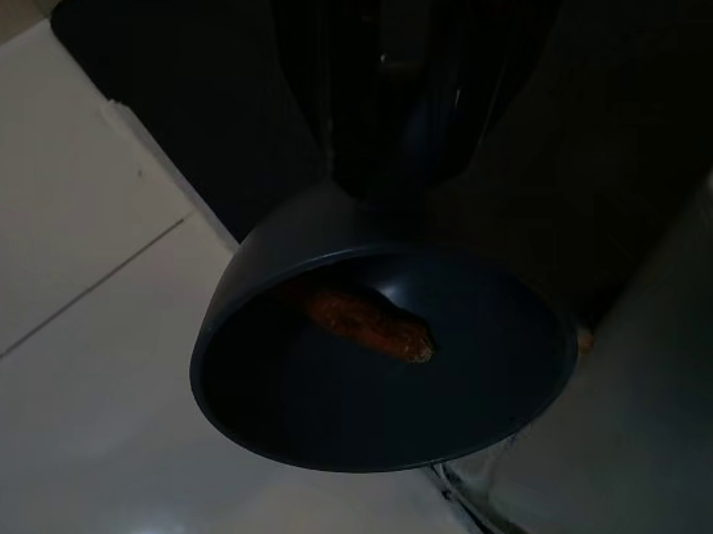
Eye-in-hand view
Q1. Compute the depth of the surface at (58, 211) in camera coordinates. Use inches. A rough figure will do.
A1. 21 inches.

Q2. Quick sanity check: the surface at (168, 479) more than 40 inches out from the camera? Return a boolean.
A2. False

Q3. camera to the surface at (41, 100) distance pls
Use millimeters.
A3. 548 millimeters.

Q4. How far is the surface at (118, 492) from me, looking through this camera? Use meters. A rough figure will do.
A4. 0.48 meters.

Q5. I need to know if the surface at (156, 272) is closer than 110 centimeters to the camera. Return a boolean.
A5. True

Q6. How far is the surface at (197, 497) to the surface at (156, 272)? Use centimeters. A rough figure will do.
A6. 22 centimeters.

